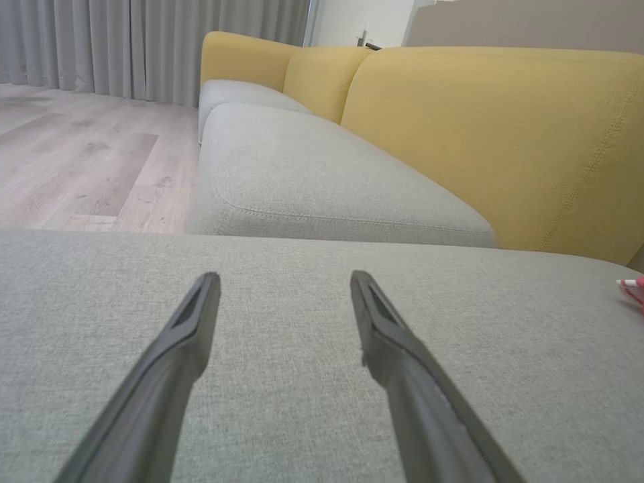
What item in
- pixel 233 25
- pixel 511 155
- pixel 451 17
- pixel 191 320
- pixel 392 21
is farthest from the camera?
pixel 233 25

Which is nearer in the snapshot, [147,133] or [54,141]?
[54,141]

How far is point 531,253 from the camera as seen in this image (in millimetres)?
493

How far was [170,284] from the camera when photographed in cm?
21.7

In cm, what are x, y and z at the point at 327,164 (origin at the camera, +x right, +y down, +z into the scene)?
(0.8, -15.3, 67.0)

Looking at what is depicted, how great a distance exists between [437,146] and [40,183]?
4.369 ft

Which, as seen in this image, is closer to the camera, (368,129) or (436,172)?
(436,172)

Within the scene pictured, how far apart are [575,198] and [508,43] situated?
0.755m

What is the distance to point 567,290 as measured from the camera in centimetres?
36.1

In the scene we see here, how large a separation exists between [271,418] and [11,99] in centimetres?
309.9

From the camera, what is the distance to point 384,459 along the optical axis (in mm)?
142

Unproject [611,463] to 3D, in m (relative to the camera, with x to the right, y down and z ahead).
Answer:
(0.147, 0.113, 0.169)

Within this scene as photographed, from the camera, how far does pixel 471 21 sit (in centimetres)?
127.9

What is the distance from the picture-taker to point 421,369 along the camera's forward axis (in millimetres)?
68

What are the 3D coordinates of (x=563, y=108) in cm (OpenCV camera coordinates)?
(43.7, -24.2, 64.5)

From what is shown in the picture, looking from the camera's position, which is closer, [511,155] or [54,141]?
[511,155]

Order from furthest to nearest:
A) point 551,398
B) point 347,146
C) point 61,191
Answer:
point 61,191 → point 347,146 → point 551,398

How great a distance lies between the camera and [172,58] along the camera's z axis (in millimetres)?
2903

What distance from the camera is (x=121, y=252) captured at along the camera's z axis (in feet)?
0.814

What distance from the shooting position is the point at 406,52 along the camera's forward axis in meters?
1.207

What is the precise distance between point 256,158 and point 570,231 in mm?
604

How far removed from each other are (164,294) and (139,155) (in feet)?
5.429

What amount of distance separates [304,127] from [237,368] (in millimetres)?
984
